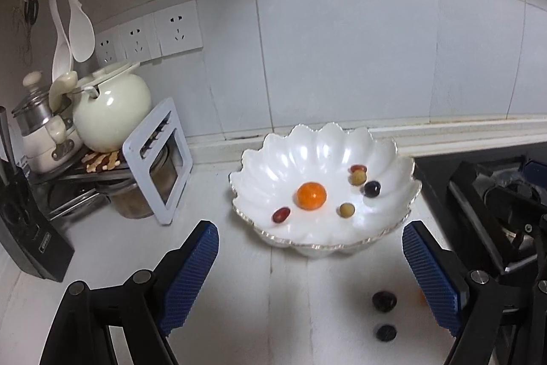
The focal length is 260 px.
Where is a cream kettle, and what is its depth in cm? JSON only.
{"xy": [111, 105], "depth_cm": 31.4}
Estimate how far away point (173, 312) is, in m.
0.064
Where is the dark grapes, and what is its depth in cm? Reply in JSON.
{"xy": [384, 300], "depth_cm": 25.6}
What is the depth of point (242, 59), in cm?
44.1
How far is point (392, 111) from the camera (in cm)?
52.1
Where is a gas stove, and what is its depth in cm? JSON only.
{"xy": [474, 216], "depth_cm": 34.3}
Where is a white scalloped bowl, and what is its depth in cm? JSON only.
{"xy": [300, 144], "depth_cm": 49.2}
